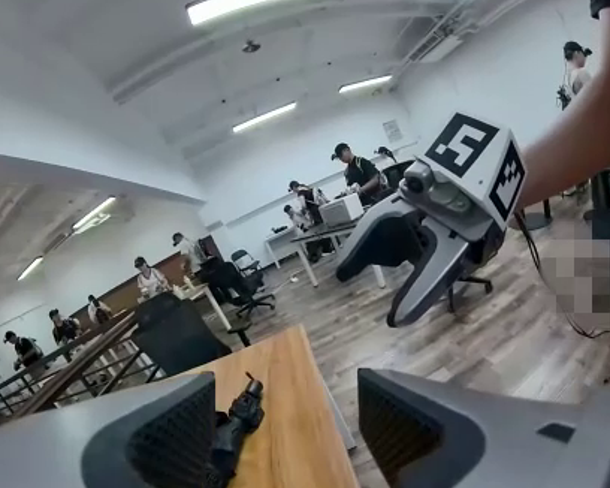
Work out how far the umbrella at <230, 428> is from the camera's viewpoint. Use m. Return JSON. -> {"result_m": 0.36}
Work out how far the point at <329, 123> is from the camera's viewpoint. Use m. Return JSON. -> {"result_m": 5.14}
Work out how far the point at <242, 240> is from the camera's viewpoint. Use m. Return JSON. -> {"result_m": 5.01}
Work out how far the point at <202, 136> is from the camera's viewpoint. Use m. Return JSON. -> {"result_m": 4.25}
